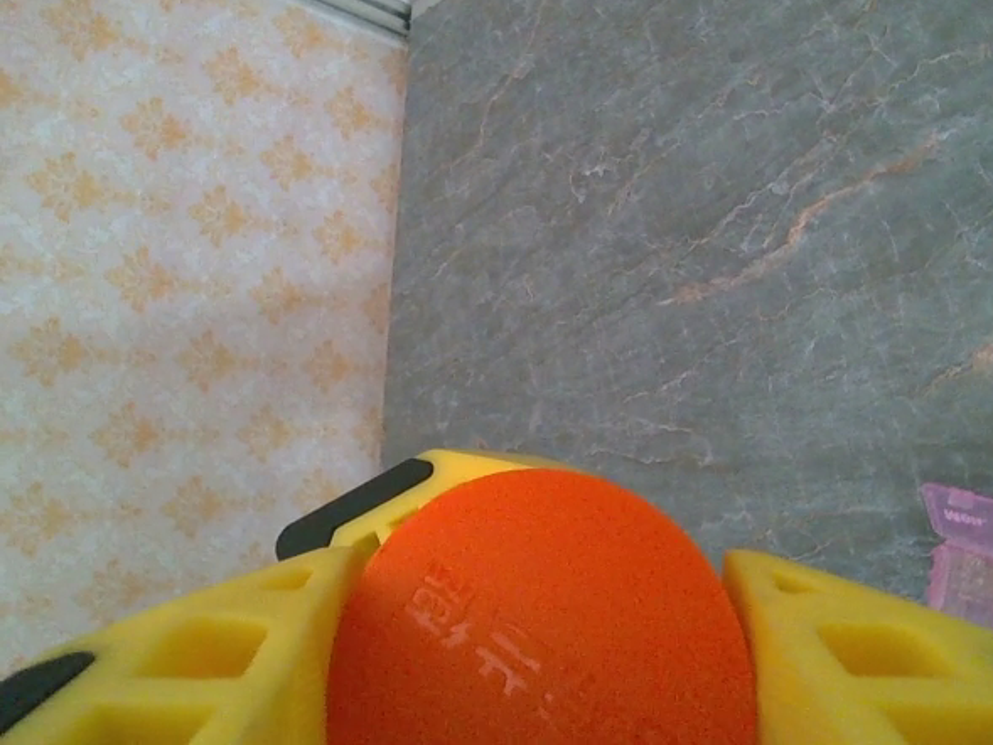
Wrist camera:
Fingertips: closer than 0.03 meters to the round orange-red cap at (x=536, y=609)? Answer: yes
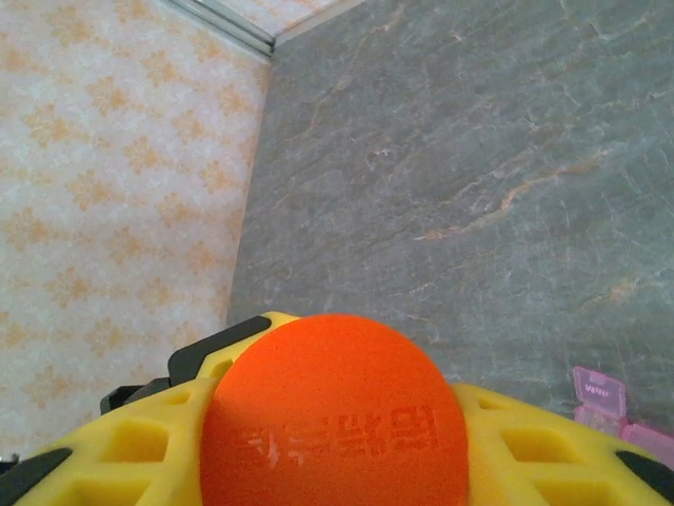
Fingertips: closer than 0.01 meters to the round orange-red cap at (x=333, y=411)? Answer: no
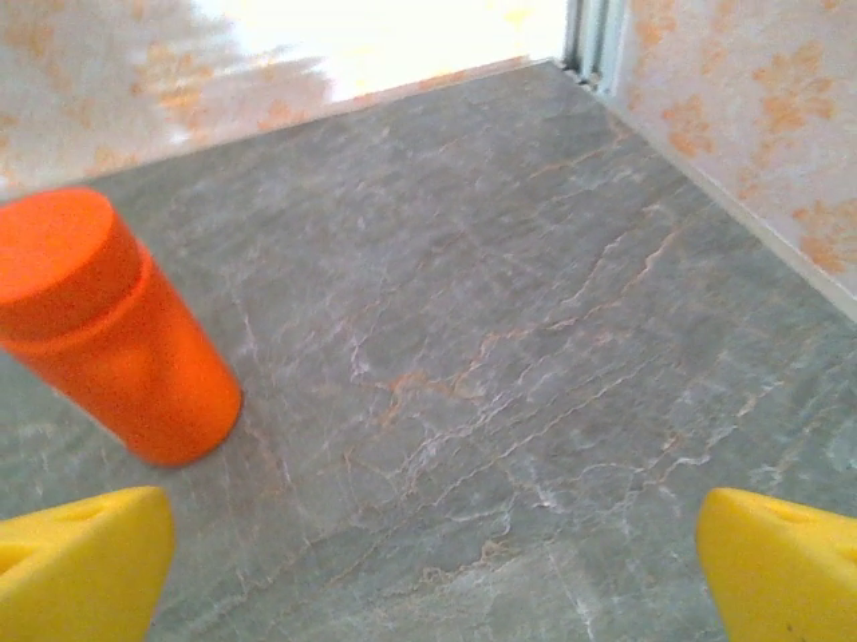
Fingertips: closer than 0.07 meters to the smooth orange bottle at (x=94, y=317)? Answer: no
